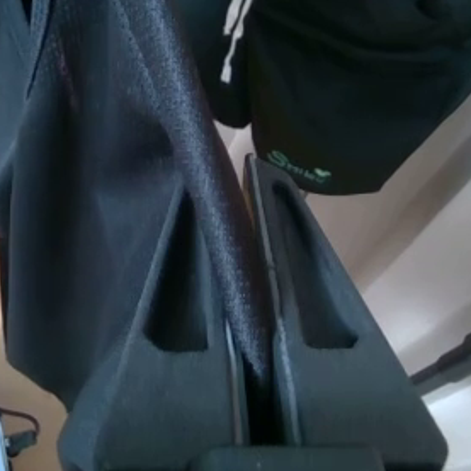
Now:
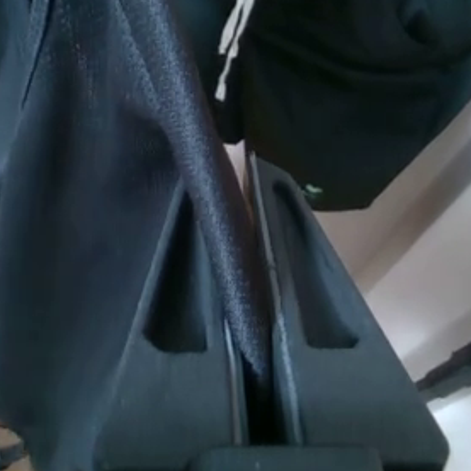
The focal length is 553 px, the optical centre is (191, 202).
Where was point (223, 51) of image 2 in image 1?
[228, 32]
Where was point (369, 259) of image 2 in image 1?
[378, 243]
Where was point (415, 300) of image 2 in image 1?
[427, 284]
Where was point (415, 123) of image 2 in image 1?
[426, 102]
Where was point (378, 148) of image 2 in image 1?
[388, 129]
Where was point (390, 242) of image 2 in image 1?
[401, 226]
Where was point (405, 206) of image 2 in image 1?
[416, 189]
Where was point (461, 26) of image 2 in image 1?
out of view
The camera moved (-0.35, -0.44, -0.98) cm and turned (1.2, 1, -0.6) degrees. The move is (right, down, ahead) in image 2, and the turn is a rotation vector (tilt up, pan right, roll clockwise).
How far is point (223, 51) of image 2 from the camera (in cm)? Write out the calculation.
Match in image 1: (228, 32)
Lens distortion: small
Without the rotation = (228, 32) rotated by (-1.2, -1, 0.6) degrees = (220, 45)
Parallax in y = 45 - 51 = -6 px, too small to triangulate
Estimated depth ≈ 59.9 cm
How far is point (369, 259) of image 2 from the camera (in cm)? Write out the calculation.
Match in image 1: (378, 243)
Lens distortion: small
Without the rotation = (378, 243) rotated by (-1.2, -1, 0.6) degrees = (367, 256)
Parallax in y = 256 - 259 = -3 px, too small to triangulate
Estimated depth ≈ 87.4 cm
